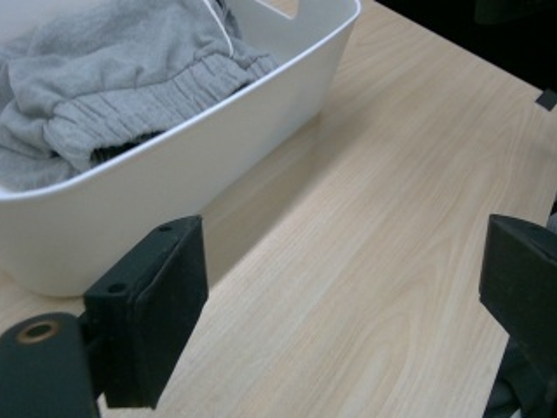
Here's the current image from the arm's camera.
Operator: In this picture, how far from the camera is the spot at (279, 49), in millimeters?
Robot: approx. 338 mm
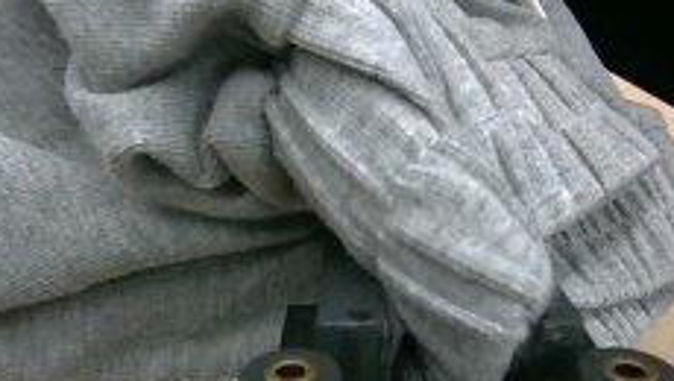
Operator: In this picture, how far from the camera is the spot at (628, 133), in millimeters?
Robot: approx. 103 mm
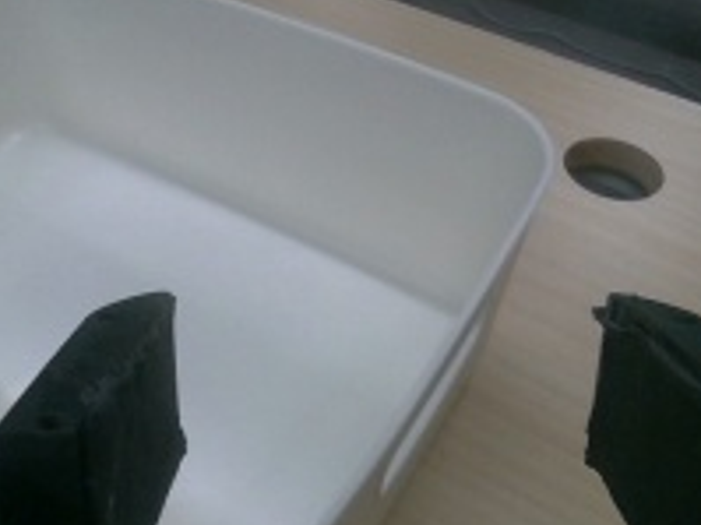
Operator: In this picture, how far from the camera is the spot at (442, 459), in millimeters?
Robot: approx. 273 mm
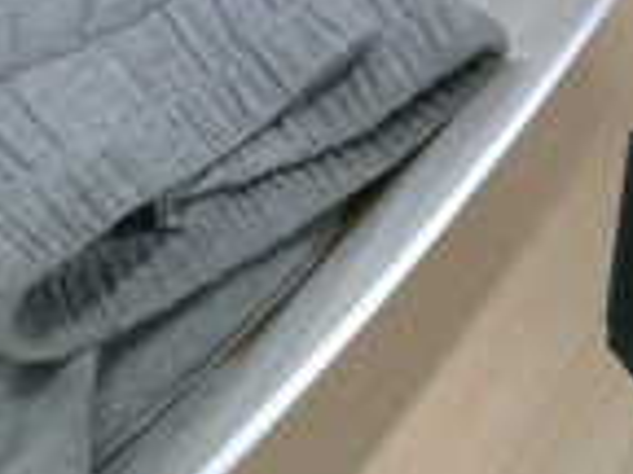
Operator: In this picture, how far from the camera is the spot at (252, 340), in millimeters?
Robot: approx. 236 mm
